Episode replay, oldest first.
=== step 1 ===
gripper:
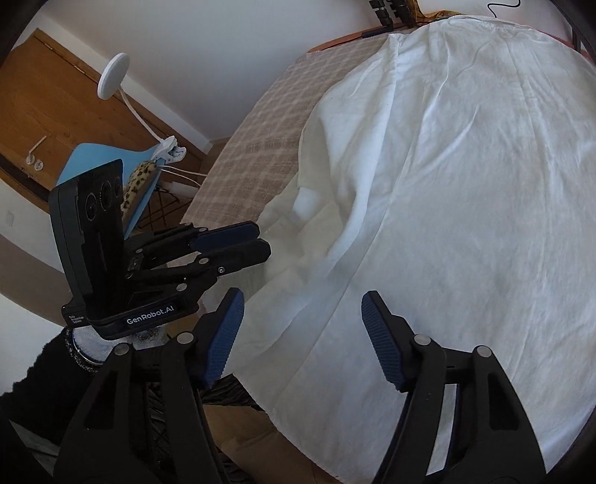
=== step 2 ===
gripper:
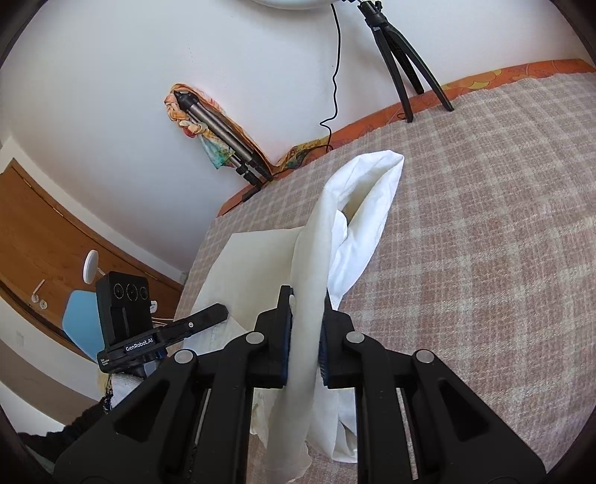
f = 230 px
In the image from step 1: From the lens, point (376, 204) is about 15.3 cm away.
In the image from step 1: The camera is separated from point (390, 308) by 11.9 cm.
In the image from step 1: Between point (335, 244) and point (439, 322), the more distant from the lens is point (335, 244).
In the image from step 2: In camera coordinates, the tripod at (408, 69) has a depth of 26.9 cm.
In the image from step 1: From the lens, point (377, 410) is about 9.5 cm away.
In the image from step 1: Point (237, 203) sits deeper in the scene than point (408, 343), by 20.5 cm.
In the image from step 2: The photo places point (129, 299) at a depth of 20.6 cm.
